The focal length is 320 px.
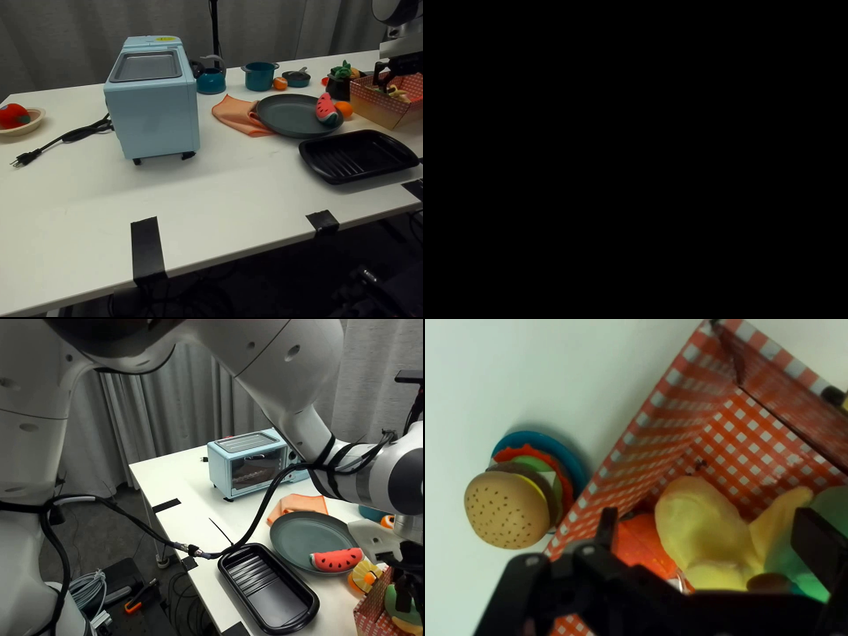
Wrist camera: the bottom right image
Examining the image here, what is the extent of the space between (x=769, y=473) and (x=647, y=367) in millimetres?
108

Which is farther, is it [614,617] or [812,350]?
[812,350]

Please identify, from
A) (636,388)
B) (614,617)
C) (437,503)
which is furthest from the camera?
(437,503)

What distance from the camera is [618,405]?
0.788 feet

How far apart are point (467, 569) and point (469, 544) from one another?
0.128ft

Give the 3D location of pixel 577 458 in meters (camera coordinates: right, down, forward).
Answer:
(-0.049, -0.016, 0.270)

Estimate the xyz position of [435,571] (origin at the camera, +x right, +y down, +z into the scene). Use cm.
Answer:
(-24.9, 11.7, 40.4)

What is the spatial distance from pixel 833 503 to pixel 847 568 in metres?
0.068

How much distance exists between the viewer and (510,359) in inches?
10.19

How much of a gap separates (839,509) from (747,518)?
7.4 centimetres

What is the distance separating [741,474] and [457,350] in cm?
25.2

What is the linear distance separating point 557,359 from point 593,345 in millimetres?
32

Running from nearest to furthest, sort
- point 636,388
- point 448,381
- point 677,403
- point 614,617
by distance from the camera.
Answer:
point 614,617 < point 677,403 < point 636,388 < point 448,381

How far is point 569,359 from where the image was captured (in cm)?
24.2

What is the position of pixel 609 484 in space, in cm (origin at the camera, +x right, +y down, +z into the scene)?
(-1.3, 0.4, 16.0)

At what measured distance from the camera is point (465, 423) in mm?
301

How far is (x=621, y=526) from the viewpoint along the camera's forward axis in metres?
0.222

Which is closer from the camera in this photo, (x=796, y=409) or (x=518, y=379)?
(x=796, y=409)

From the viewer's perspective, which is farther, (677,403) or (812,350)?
(812,350)

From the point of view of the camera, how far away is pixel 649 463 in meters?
0.184

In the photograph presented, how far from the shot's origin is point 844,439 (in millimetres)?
131

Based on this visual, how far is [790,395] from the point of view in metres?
0.130

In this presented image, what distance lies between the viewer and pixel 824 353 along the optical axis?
0.184m
